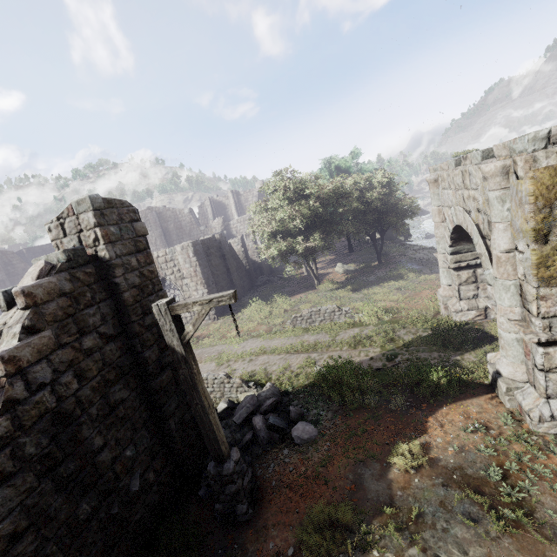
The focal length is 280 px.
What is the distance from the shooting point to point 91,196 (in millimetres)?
5703

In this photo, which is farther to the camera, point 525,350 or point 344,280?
point 344,280

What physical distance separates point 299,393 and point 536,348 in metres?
6.28

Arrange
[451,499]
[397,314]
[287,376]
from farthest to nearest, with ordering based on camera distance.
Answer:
[397,314], [287,376], [451,499]

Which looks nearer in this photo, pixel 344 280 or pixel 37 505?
pixel 37 505

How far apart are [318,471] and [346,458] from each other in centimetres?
73

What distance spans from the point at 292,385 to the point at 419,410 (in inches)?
160

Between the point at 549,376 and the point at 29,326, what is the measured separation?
968cm

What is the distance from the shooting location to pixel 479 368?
7.81m

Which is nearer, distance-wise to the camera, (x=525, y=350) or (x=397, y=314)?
(x=525, y=350)

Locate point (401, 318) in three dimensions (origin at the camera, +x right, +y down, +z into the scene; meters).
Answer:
(5.59, 1.84, 12.63)

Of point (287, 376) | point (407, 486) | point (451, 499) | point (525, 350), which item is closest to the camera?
point (451, 499)

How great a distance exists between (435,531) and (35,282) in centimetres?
784

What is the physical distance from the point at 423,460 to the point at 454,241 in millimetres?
7569

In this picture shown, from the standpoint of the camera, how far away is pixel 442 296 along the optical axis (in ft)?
38.9

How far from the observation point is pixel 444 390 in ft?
24.8

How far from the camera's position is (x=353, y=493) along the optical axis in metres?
5.59

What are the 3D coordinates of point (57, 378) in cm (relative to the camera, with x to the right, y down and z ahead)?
(-372, 167, 468)

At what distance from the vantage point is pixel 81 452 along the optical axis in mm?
4824

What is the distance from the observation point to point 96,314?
5625 mm

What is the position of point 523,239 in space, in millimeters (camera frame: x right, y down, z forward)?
(4739, -749, 5387)

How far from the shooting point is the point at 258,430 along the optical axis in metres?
7.67

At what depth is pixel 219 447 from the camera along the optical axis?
564 cm
